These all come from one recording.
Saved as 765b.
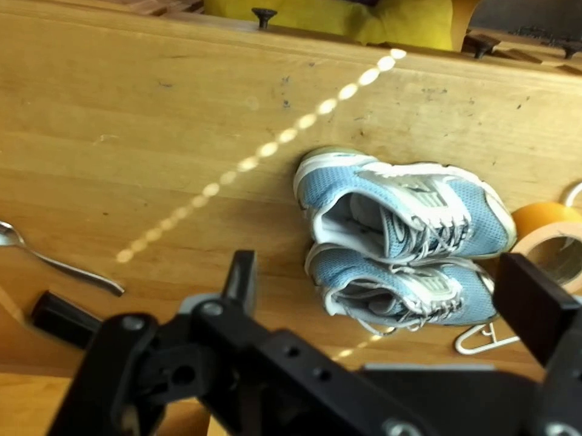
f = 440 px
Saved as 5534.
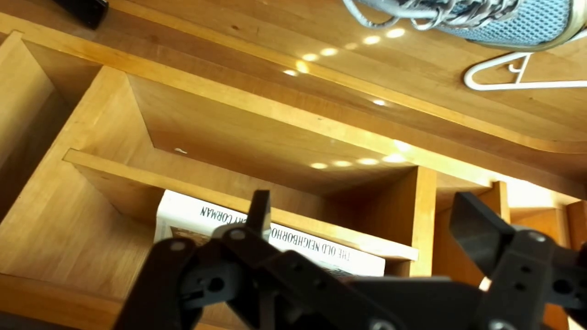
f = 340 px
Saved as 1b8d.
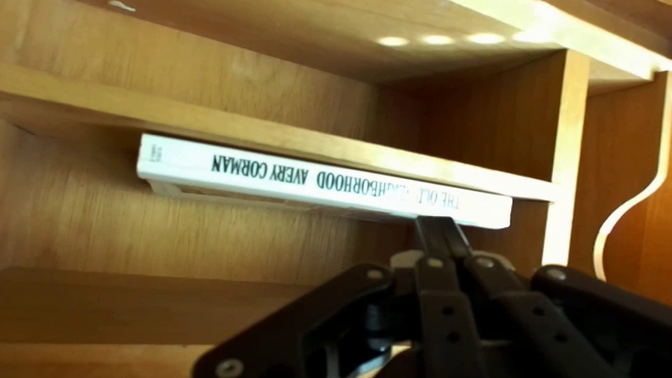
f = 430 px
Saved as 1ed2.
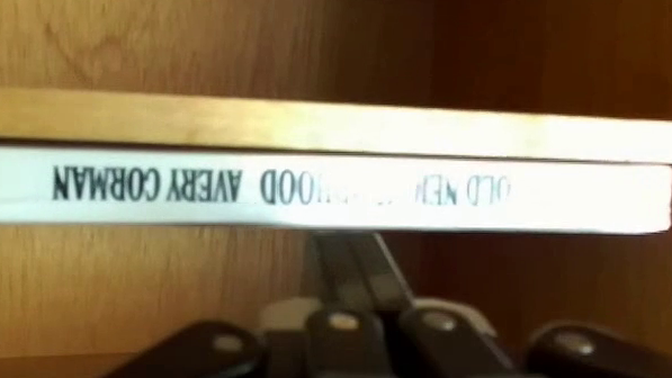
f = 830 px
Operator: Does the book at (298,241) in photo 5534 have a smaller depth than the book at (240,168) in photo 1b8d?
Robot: no
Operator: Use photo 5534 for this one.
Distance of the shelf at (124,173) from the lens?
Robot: 9.3 in
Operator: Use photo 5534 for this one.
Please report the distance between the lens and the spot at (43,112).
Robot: 12.2 in
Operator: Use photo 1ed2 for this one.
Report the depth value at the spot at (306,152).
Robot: 6.7 in
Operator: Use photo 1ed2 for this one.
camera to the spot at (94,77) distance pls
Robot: 11.0 in
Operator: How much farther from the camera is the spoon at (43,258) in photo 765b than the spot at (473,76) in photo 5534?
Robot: 7.0 in
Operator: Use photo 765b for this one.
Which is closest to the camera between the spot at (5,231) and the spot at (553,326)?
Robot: the spot at (553,326)
